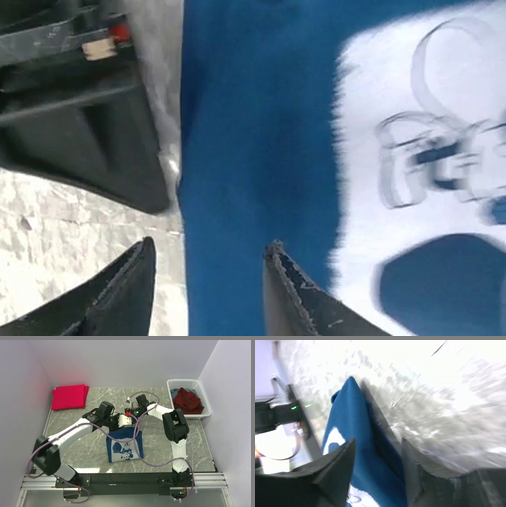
* **forward reach from the fingertips to the shirt at pixel [268, 106] (cm):** 12.9
* **the shirt at pixel [268, 106] left-right relation to gripper:** right
